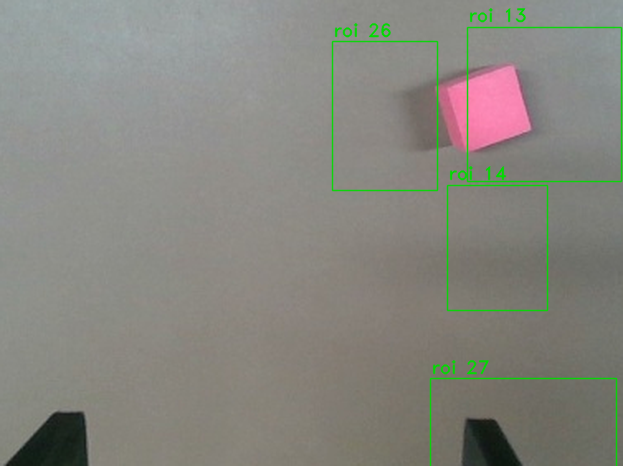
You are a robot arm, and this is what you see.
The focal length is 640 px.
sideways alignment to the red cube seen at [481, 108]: right by 152 millimetres
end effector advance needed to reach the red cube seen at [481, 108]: 397 millimetres
